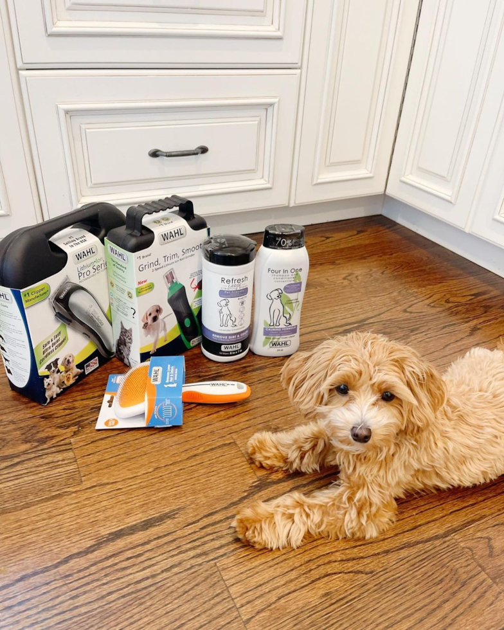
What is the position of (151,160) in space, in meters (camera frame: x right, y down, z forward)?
(-0.25, -0.39, 1.31)

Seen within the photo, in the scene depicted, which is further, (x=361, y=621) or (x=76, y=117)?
(x=76, y=117)

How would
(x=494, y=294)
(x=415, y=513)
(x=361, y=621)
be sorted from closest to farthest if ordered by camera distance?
(x=361, y=621) → (x=415, y=513) → (x=494, y=294)

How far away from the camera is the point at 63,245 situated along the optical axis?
93 centimetres

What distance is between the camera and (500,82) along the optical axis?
1.30 metres

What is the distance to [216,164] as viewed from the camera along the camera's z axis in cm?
141

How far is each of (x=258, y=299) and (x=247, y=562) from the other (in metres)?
0.51

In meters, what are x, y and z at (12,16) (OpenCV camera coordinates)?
(-0.49, -0.61, 1.06)

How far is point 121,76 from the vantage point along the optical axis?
3.93ft

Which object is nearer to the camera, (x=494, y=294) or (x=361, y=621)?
(x=361, y=621)

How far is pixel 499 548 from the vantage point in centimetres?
77

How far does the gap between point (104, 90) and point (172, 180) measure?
272 mm

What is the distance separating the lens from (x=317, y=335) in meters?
1.21

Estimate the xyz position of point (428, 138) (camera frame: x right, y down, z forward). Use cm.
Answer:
(52, -52, 153)

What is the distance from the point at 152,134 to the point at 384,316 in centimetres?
73

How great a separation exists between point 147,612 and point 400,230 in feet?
4.76

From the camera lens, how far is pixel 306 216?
1732 mm

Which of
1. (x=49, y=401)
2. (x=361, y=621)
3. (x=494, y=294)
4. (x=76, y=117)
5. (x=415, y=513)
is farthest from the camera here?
(x=494, y=294)

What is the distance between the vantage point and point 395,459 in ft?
2.52

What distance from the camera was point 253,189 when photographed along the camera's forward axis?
1489 mm

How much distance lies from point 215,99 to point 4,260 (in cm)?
73

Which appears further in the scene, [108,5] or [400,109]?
[400,109]

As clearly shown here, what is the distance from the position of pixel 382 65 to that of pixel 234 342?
0.99 meters
